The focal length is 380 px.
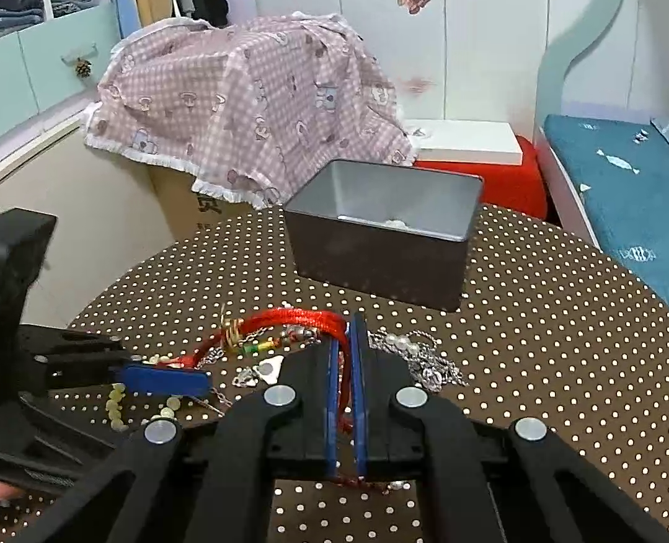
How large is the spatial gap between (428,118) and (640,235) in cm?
98.0

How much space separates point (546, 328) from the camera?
0.830ft

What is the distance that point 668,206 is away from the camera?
2.454ft

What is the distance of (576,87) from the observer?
3.719 ft

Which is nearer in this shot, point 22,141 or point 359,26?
point 22,141

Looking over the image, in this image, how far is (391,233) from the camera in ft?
0.840

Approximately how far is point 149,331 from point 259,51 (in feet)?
2.379

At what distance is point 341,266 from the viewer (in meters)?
0.300

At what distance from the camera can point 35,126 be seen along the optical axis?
2.331ft

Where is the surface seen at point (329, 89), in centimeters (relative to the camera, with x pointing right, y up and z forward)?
(-1.6, 54.2, 105.6)

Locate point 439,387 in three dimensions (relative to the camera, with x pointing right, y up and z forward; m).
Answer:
(0.066, -0.075, 0.231)

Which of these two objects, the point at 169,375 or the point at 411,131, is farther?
the point at 411,131

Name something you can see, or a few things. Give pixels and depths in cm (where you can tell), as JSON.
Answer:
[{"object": "pink checked cloth", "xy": [249, 102], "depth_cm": 75.9}, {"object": "open metal box", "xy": [382, 232], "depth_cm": 25.9}, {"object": "red cord bracelet", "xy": [299, 319]}]

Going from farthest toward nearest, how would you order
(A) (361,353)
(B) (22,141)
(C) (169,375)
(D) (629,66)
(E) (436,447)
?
(D) (629,66) → (B) (22,141) → (C) (169,375) → (A) (361,353) → (E) (436,447)

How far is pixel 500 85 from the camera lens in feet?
4.091

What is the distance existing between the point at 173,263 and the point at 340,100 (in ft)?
3.007

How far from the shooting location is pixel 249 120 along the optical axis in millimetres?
779

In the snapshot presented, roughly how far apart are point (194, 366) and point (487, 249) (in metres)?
0.262
